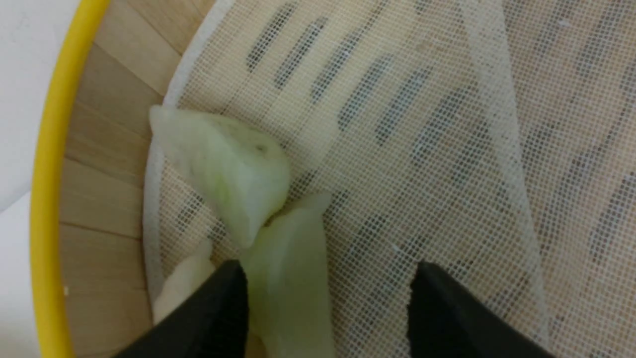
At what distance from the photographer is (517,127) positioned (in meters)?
0.135

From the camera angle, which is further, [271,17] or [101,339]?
[271,17]

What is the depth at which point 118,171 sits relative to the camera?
0.457 ft

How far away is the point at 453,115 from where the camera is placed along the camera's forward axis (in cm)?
14.0

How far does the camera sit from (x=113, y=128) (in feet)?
0.452

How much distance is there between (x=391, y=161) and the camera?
14.0cm

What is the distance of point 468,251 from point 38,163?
117 mm

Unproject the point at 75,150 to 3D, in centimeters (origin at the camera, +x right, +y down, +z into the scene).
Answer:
(-6.6, -0.9, 12.3)

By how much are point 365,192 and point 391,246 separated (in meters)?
0.018

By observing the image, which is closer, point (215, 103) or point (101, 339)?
point (101, 339)

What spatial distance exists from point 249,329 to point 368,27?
10.3 centimetres

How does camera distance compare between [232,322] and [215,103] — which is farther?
[215,103]

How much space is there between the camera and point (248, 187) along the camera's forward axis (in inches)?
5.02

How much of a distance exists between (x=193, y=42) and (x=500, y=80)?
0.104 meters

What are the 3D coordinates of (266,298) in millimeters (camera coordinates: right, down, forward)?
(-15, 31, 123)

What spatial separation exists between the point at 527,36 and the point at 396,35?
0.041 meters

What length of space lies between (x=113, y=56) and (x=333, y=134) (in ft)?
0.229

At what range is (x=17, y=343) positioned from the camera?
17.1cm

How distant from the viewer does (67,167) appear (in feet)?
0.391

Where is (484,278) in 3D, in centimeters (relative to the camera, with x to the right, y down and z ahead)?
(4.6, 2.7, 12.7)

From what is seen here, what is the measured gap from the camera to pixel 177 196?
15.0 cm
